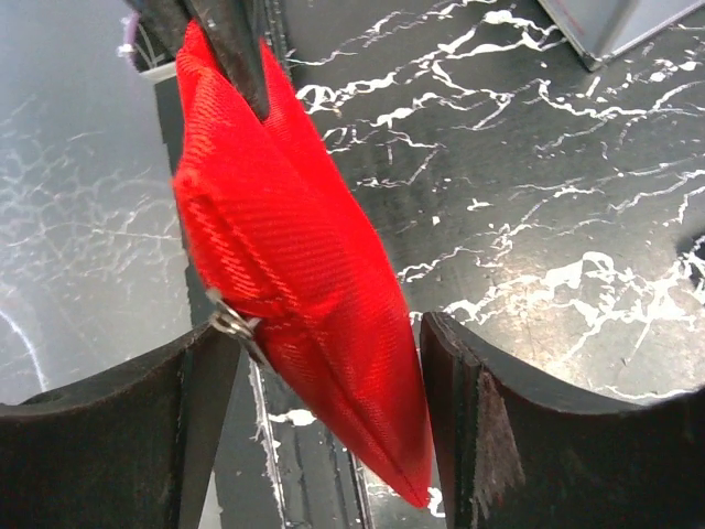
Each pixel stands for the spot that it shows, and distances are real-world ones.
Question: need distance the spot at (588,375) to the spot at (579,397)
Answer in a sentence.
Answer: The 3D distance between the spot at (588,375) and the spot at (579,397) comes to 0.279 m.

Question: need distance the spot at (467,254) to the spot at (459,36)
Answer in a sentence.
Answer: The 3D distance between the spot at (467,254) and the spot at (459,36) comes to 0.184 m.

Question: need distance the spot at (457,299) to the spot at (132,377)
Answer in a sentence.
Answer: The 3D distance between the spot at (457,299) and the spot at (132,377) comes to 0.281 m.

